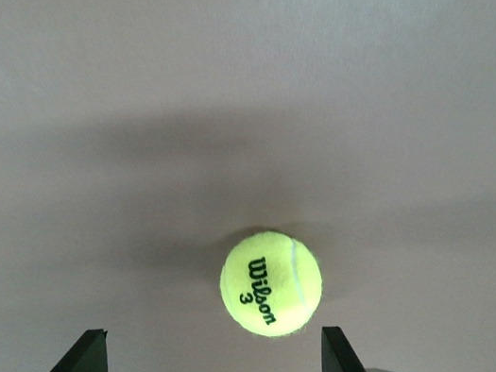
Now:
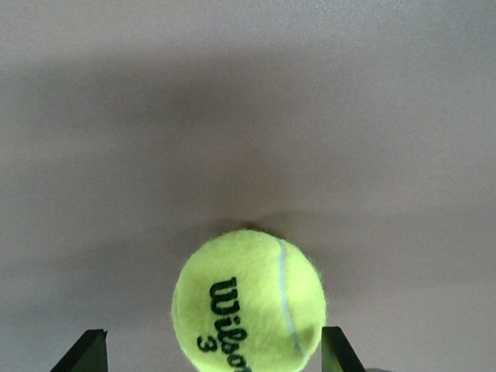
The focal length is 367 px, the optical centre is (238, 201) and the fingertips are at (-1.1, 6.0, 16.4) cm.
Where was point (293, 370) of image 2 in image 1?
[301, 321]
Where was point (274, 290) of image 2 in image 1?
[288, 265]
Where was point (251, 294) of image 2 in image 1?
[274, 267]
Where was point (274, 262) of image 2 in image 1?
[288, 249]
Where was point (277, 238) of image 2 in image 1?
[290, 237]
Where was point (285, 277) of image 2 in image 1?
[295, 258]
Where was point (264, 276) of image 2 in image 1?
[282, 256]
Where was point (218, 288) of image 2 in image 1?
[254, 263]
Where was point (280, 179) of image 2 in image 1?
[293, 197]
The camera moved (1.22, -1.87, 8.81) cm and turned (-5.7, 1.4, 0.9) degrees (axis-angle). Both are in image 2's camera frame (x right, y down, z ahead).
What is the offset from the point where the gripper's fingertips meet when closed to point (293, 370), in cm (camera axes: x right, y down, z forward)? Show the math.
Same point in image 1: (301, 321)
Lens distortion: small
Without the rotation = (301, 321) rotated by (5.7, -1.4, -0.9) degrees = (292, 280)
Shift in y = 280 − 370 = -90 px
Pixels from centre = 280 − 201 = 79 px
Depth = (focal length × move down − pixels from centre × move ahead) / shift = (367 × (-1.87) − 79 × 8.81) / (-90) = (-686.29 − 695.99) / (-90) = -1382.28 / (-90) = 15.4 cm
Right of the camera = (x − centre x) × depth / focal length = (293 − 238) × 15.4 / 367 = 2.3 cm
Down from the camera = (y − centre y) × depth / focal length = (370 − 201) × 15.4 / 367 = 7.1 cm
From the fingertips = (right, down, depth) − fingertips = (2.3, 7.1, 15.4) − (-1.1, 6.0, 16.4) = (3.4, 1.1, -1.0) cm
If I closed now, would that point be between the fingertips? maybe
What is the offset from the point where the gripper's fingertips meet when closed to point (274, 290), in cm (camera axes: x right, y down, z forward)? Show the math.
Same point in image 1: (288, 265)
Lens distortion: small
Without the rotation = (288, 265) rotated by (5.7, -1.4, -0.9) degrees = (279, 227)
Shift in y = 227 − 290 = -63 px
Pixels from centre = 227 − 201 = 26 px
Depth = (focal length × move down − pixels from centre × move ahead) / shift = (367 × (-1.87) − 26 × 8.81) / (-63) = (-686.29 − 229.06) / (-63) = -915.35 / (-63) = 14.5 cm
Right of the camera = (x − centre x) × depth / focal length = (274 − 238) × 14.5 / 367 = 1.4 cm
Down from the camera = (y − centre y) × depth / focal length = (290 − 201) × 14.5 / 367 = 3.5 cm
From the fingertips = (right, down, depth) − fingertips = (1.4, 3.5, 14.5) − (-1.1, 6.0, 16.4) = (2.5, -2.5, -1.9) cm
If I closed now, would that point be between the fingertips? no
